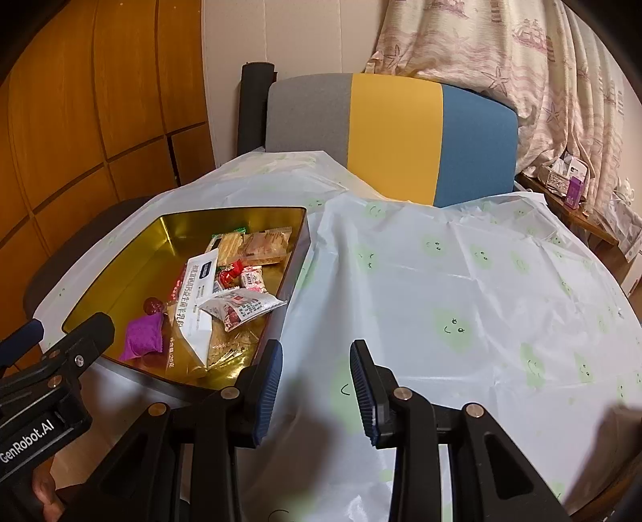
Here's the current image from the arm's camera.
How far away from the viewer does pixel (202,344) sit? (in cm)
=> 19.0 cm
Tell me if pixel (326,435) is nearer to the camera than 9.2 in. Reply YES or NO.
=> YES
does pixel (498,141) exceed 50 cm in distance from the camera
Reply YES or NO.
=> YES
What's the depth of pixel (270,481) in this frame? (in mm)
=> 135 mm
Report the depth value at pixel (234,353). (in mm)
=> 203 mm
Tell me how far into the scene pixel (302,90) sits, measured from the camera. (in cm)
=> 82.4 cm
